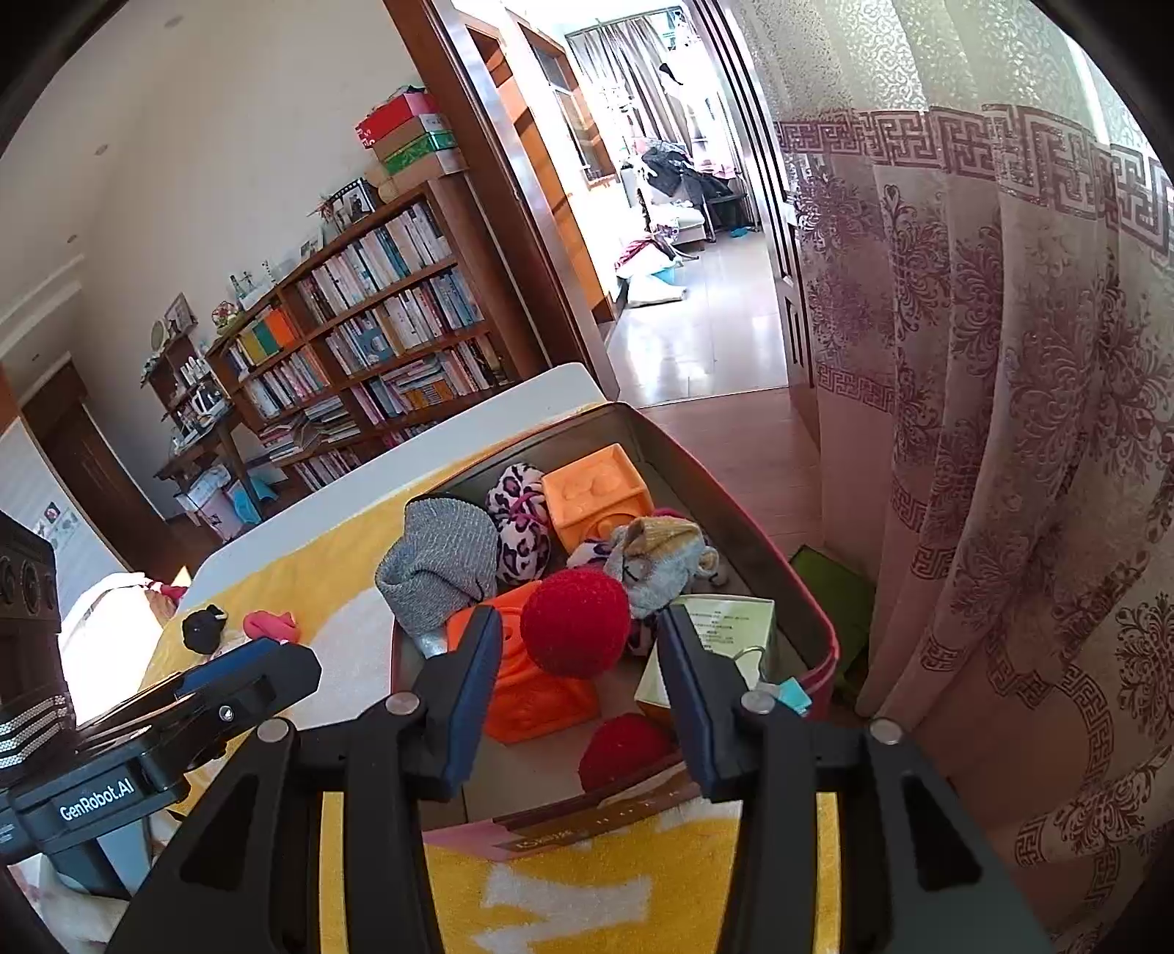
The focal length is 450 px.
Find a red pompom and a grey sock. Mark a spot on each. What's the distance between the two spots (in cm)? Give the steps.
Red pompom: at (577, 617), depth: about 15.0 cm
Grey sock: at (442, 568), depth: about 20.4 cm
Gap in the image plane: about 6.4 cm
Depth gap = 20.4 - 15.0 = 5.4 cm
Straight-line distance = sqrt(gap in the image plane^2 + depth gap^2) = sqrt(6.4^2 + 5.4^2) = 8.4 cm
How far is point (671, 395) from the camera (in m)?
1.86
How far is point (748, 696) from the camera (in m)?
0.08
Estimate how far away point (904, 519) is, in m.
0.45
